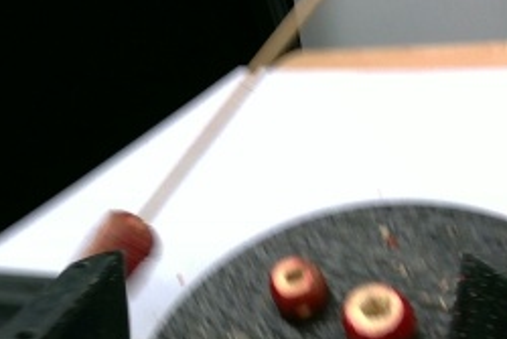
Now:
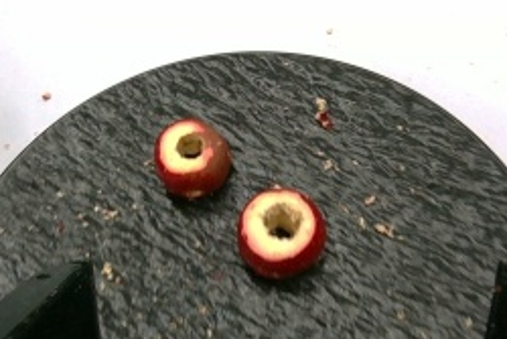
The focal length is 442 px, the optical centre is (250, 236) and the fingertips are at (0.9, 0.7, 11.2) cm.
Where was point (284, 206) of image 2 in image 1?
[373, 295]
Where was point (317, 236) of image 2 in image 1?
[406, 310]
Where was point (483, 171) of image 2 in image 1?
out of view
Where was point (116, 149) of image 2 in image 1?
[240, 296]
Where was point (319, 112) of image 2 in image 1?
[385, 239]
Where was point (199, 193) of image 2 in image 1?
[306, 307]
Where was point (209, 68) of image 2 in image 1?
[300, 231]
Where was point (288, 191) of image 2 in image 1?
[374, 283]
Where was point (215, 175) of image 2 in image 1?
[316, 291]
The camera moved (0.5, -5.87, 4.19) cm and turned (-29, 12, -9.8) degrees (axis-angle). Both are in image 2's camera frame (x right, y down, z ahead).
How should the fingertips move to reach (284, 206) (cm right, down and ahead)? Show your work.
Same point in image 1: (373, 295)
Lens distortion: small
Corrected for the turn = (373, 295) rotated by (29, -12, 9.8) degrees = (288, 78)
Parallax in y = 78 - 206 = -128 px
Pixels from centre = 78 - 236 = -158 px
Depth = (focal length * move down - pixels from centre * move ahead) / parallax = (442 * (-5.87) - (-158) * 4.19) / (-128) = (-2594.54 - (-662.02)) / (-128) = -1932.52 / (-128) = 15.1 cm
Right of the camera = (x - centre x) * depth / focal length = (284 - 250) * 15.1 / 442 = 1.2 cm
Down from the camera = (y - centre y) * depth / focal length = (206 - 236) * 15.1 / 442 = -1.0 cm
Offset = (right, down, depth) - fingertips = (1.2, -1.0, 15.1) - (0.9, 0.7, 11.2) = (0.3, -1.7, 3.9) cm
Between the fingers? no
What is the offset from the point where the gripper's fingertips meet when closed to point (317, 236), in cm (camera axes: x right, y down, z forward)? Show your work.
Same point in image 1: (406, 310)
Lens distortion: small
Corrected for the turn = (406, 310) rotated by (29, -12, 9.8) degrees = (315, 100)
Parallax in y = 100 - 236 = -136 px
Pixels from centre = 100 - 236 = -136 px
Depth = (focal length * move down - pixels from centre * move ahead) / parallax = (442 * (-5.87) - (-136) * 4.19) / (-136) = (-2594.54 - (-569.84)) / (-136) = -2024.7 / (-136) = 14.9 cm
Right of the camera = (x - centre x) * depth / focal length = (317 - 250) * 14.9 / 442 = 2.3 cm
Down from the camera = (y - centre y) * depth / focal length = (236 - 236) * 14.9 / 442 = 0.0 cm
Offset = (right, down, depth) - fingertips = (2.3, 0.0, 14.9) - (0.9, 0.7, 11.2) = (1.4, -0.7, 3.7) cm
Between the fingers? no
